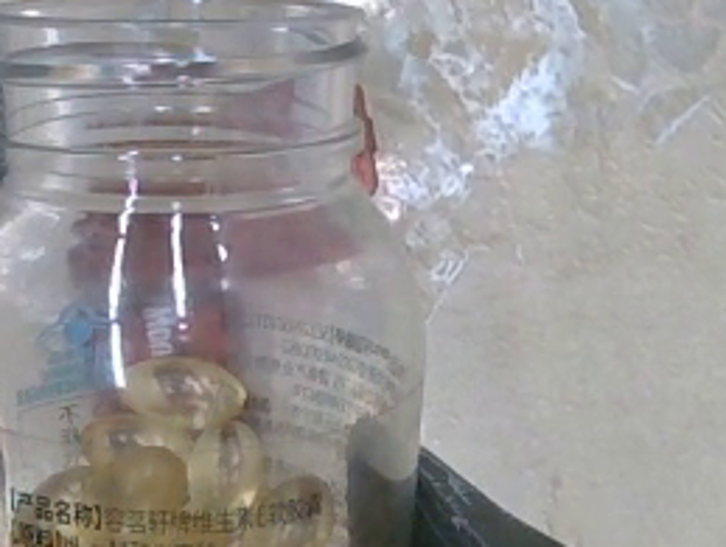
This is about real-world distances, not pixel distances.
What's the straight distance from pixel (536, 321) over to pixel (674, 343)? 1.3 inches.
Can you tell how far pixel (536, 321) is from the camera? 11.2 inches.
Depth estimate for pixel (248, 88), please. 3.4 inches.
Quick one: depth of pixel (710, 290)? 11.4 inches.
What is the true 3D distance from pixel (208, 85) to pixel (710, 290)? 8.9 inches.
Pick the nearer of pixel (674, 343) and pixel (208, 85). Pixel (208, 85).
